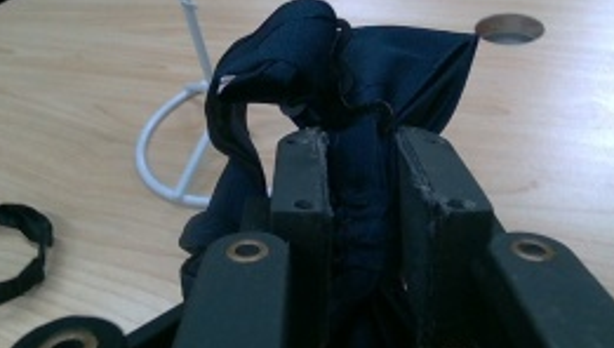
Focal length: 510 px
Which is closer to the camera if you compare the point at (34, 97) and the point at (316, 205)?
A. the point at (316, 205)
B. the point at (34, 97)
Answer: A. the point at (316, 205)
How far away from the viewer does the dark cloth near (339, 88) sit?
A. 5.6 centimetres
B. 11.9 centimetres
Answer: B. 11.9 centimetres
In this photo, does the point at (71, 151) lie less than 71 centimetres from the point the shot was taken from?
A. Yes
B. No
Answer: A. Yes
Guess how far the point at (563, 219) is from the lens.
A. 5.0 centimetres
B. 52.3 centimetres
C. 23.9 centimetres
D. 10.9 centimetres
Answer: C. 23.9 centimetres
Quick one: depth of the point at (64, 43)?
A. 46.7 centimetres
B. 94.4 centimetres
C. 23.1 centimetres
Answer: A. 46.7 centimetres
